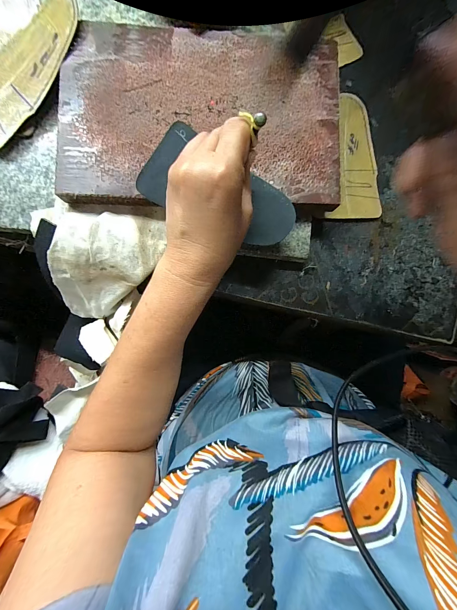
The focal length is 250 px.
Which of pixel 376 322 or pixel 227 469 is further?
pixel 376 322

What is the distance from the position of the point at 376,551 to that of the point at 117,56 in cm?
46.8

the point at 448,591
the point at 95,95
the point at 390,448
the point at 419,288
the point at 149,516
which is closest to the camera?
the point at 448,591

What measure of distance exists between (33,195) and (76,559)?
31.1cm

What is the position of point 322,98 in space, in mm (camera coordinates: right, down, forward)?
(98, -215, 265)

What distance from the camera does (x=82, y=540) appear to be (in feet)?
0.55

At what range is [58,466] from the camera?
23.0 cm

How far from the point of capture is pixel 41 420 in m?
0.46

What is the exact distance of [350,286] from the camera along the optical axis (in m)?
0.29

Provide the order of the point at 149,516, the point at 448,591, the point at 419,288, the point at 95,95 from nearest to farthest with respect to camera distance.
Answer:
the point at 448,591
the point at 149,516
the point at 95,95
the point at 419,288

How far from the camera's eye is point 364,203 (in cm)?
29.7

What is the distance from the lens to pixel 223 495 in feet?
0.64

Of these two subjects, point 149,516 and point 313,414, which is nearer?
point 149,516

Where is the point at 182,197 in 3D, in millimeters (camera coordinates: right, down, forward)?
(-33, -76, 181)

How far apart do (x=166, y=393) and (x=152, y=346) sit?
0.06m

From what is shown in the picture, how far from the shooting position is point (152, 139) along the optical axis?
253 mm

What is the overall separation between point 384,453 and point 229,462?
13.4cm

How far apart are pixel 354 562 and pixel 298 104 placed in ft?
1.27

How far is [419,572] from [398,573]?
0.01 metres

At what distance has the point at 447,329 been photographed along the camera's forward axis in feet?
0.98

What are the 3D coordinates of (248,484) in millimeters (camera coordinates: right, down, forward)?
(16, 145, 206)

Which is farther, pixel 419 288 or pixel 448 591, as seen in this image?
pixel 419 288

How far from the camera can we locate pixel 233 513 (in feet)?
0.61
